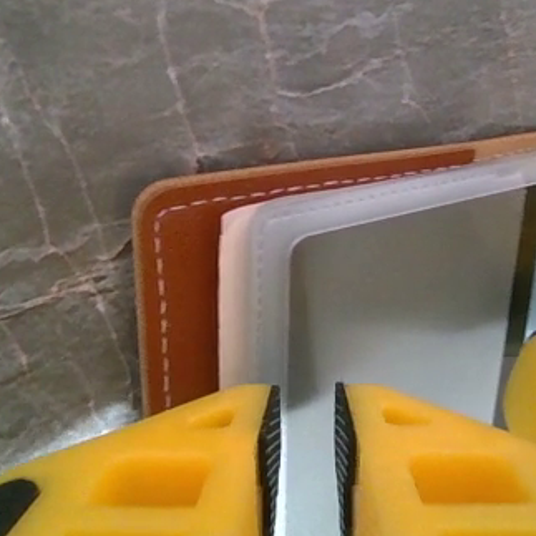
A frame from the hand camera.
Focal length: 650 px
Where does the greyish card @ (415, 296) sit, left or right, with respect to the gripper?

In the photo, the greyish card @ (415, 296) is found to the right of the gripper.

